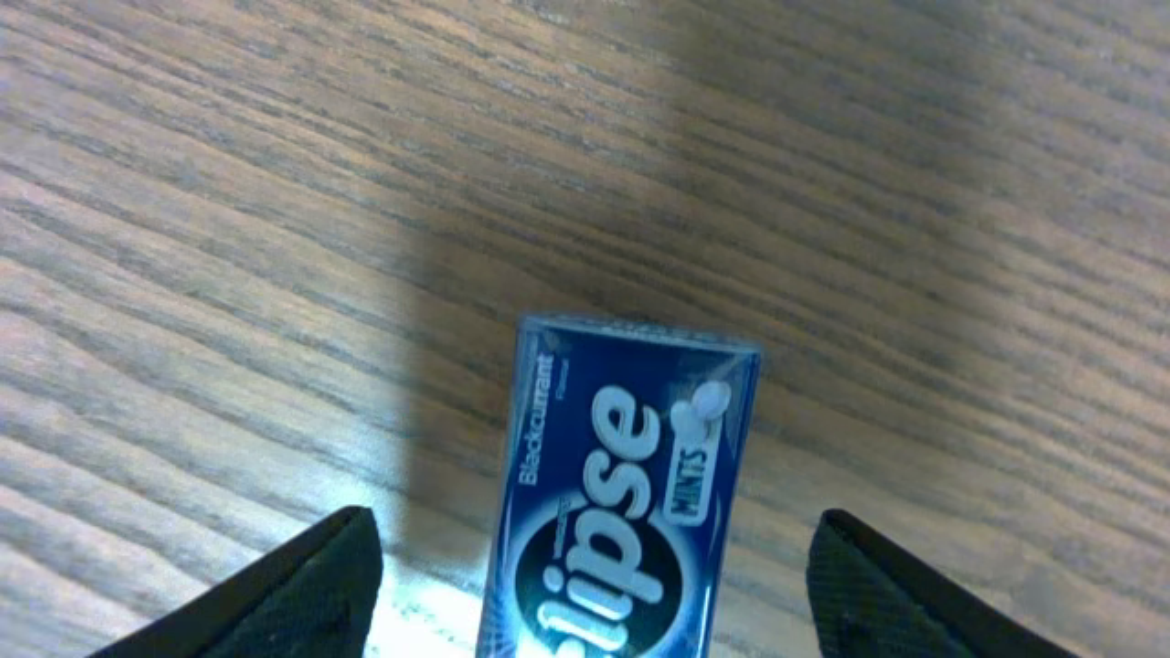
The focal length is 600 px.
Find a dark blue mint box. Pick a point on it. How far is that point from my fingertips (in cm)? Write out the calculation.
Where the fingertips would meet: at (583, 539), depth ≈ 9.5 cm
Dark blue mint box: at (631, 392), depth ≈ 9.0 cm
Forward = object depth - fingertip depth = 9.0 - 9.5 = -0.5 cm
Right of the fingertips ≈ 0.7 cm
Down from the fingertips ≈ -2.4 cm
Distance = √(forward² + right² + down²) = √((-0.5)² + 0.7² + (-2.4)²) = 2.5 cm
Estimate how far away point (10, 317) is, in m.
0.115
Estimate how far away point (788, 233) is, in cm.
11.2
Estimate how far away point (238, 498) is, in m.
0.117
